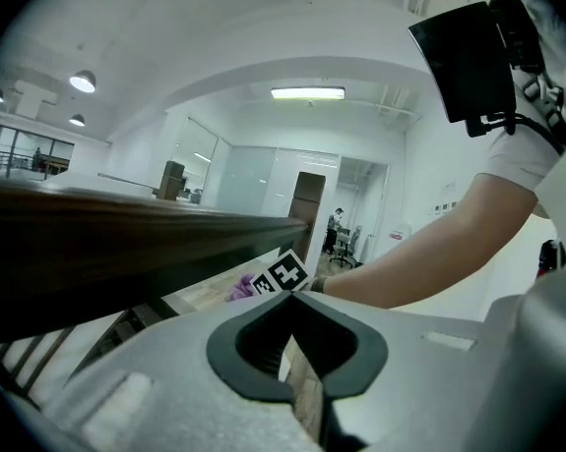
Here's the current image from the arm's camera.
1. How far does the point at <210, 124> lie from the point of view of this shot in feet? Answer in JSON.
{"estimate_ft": 7.6}
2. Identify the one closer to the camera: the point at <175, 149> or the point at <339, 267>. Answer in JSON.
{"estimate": "point at <175, 149>"}
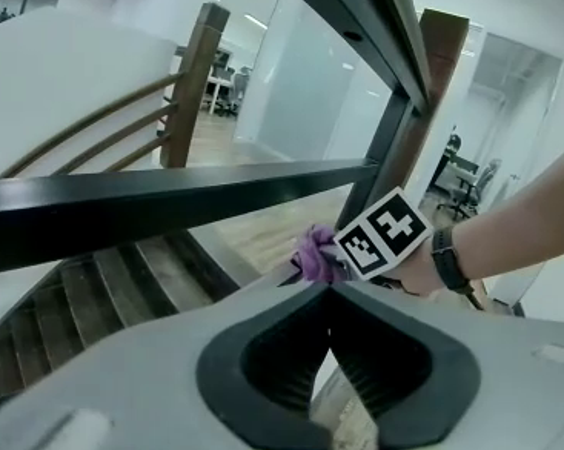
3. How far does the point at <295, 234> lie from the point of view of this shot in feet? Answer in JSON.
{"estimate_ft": 5.2}
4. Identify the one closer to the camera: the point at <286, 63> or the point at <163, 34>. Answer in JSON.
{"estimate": "point at <163, 34>"}
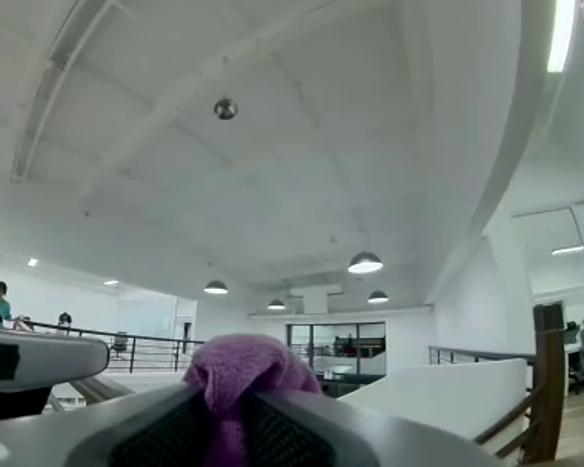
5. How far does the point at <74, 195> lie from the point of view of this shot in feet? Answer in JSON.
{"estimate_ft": 10.0}
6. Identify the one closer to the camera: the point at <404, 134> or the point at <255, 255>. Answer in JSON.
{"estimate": "point at <404, 134>"}
